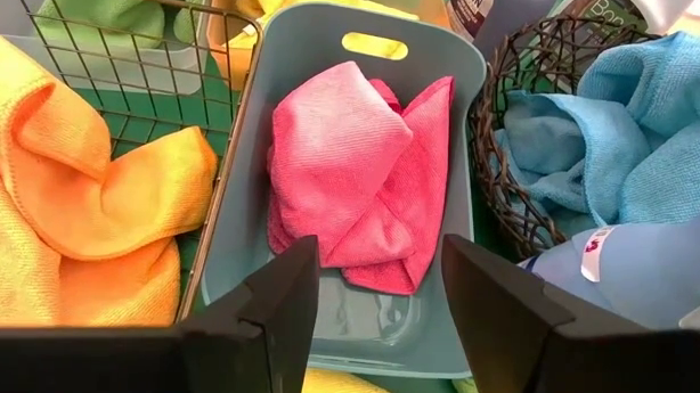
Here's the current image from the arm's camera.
Prompt: the camera and the teal bin @ (466,82) less than 80 centimetres apart? (Y/N)
Response: Y

Prompt: Is it more than 10 centimetres from the camera to the pink towel @ (352,171)? (Y/N)
Response: Y

Prompt: Calculate the distance from the teal bin @ (466,82) to pixel (697,142). I need it in centimeters. Roughly is fine. Number only.
Response: 16

